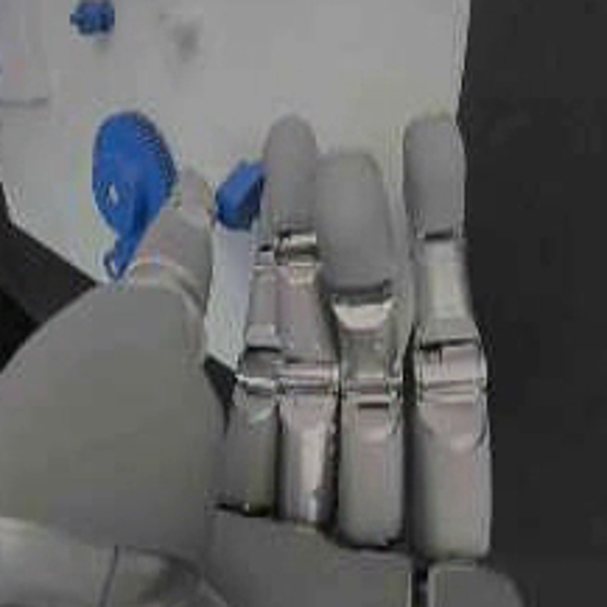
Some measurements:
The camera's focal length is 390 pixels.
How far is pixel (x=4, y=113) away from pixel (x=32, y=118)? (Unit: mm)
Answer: approximately 52 mm
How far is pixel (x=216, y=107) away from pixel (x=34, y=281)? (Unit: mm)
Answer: approximately 299 mm
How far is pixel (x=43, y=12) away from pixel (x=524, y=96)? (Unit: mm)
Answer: approximately 237 mm
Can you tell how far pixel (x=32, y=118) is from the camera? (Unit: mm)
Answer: approximately 210 mm
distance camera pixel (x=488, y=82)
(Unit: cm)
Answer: approximately 10.6 cm
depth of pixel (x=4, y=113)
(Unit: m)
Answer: approximately 0.225 m
